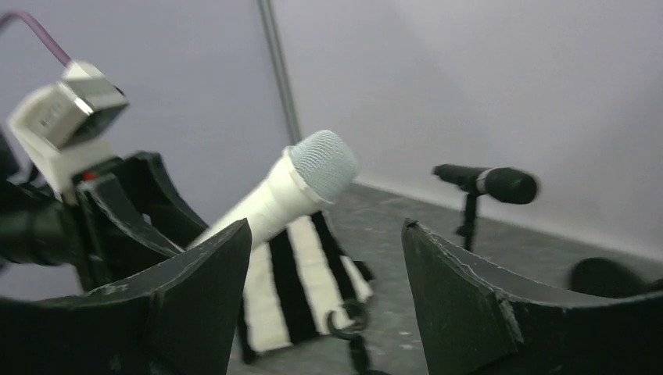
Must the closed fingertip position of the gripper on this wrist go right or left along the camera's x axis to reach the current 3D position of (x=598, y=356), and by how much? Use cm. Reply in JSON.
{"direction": "right", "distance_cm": 3.9}

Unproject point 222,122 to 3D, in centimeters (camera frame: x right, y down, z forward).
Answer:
(-27.3, -16.9, 85.6)

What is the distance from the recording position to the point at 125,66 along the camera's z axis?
657 mm

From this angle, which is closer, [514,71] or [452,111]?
[514,71]

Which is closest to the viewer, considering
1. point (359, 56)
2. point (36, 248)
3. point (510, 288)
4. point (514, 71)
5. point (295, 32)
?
point (510, 288)

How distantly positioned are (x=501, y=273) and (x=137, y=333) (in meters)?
0.085

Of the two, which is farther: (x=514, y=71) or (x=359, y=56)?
(x=359, y=56)

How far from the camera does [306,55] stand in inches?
34.64

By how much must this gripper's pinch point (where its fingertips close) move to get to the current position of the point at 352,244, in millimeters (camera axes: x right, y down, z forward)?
(51, 108, 599)

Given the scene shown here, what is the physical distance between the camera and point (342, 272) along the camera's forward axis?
0.620 m

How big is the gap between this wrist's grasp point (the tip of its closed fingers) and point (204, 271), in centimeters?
6.6

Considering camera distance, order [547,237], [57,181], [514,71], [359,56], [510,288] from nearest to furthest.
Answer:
[510,288], [57,181], [514,71], [547,237], [359,56]

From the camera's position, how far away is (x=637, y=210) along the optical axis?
0.598 meters

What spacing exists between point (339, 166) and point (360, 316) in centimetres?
43.2

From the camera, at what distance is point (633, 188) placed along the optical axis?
0.585 m

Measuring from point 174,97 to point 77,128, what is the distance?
60.5 cm

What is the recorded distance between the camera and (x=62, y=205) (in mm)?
212

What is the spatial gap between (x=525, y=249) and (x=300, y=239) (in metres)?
0.455

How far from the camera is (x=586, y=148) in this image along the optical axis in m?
0.600

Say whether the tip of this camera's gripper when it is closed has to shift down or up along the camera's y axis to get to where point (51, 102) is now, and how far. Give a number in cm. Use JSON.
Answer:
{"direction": "up", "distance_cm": 6.6}

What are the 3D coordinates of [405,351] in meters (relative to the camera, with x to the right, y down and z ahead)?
(0.117, 0.253, 0.520)

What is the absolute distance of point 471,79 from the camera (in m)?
0.664

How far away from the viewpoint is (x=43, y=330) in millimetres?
45

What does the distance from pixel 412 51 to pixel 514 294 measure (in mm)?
721

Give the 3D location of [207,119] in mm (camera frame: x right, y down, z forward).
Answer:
(-298, -168, 821)

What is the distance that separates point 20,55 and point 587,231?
1055 mm

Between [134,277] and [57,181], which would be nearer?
[134,277]
